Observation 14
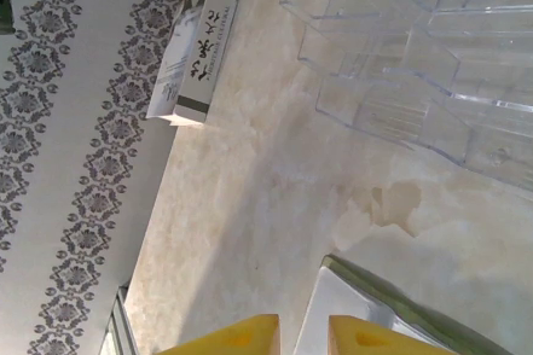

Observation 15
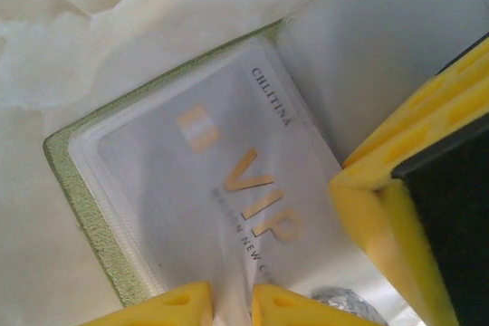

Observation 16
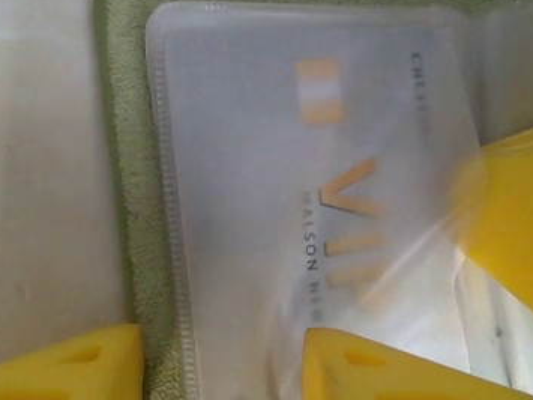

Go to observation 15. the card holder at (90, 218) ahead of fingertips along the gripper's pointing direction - 1.8 cm.
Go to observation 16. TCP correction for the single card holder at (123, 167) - Left by 1.6 cm, up by 2.7 cm.
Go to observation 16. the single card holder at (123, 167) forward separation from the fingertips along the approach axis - 1.3 cm.
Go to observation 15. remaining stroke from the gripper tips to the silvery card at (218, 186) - 1.7 cm.
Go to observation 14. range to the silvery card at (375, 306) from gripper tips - 15.2 cm.
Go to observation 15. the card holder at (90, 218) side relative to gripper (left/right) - Left.
